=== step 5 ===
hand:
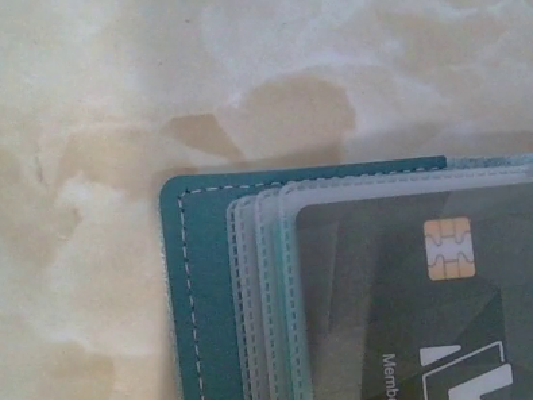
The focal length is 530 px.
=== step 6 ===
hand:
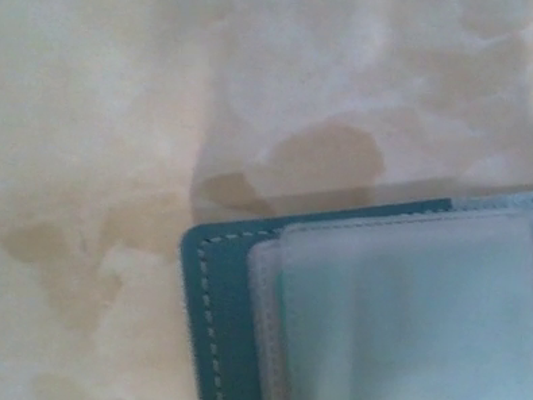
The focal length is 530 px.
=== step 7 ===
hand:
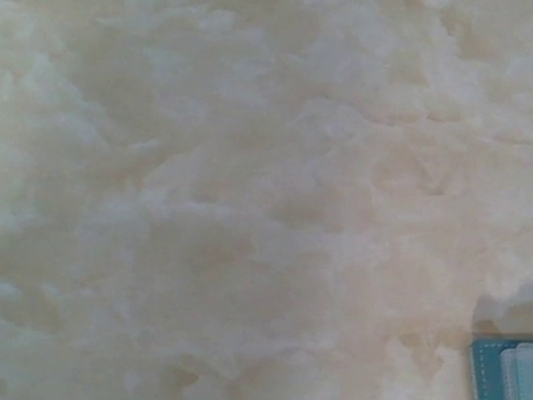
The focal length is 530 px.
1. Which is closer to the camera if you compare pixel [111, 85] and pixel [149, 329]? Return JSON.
{"estimate": "pixel [149, 329]"}
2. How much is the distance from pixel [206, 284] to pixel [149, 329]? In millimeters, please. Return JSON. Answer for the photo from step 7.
{"estimate_mm": 29}
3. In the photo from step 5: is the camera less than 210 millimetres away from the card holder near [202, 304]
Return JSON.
{"estimate": true}
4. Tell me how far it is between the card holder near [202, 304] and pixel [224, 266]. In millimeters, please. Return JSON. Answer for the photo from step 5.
{"estimate_mm": 8}
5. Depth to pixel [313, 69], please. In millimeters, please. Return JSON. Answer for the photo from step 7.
{"estimate_mm": 284}
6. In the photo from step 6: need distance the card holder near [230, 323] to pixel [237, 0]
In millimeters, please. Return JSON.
{"estimate_mm": 67}
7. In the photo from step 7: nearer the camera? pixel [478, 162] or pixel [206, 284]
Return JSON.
{"estimate": "pixel [206, 284]"}
